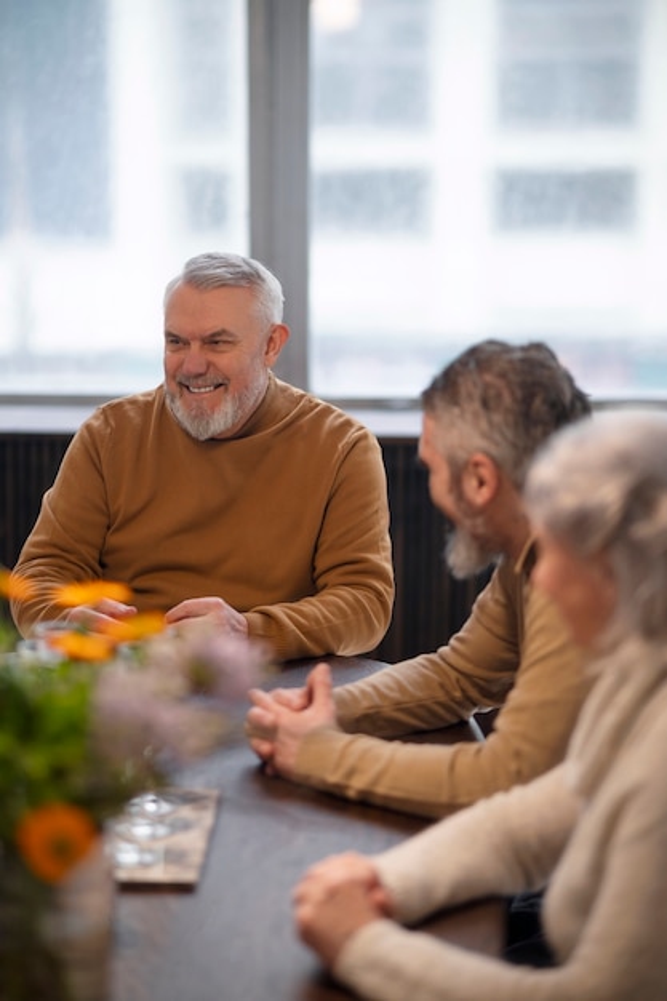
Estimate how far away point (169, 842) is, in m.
1.573
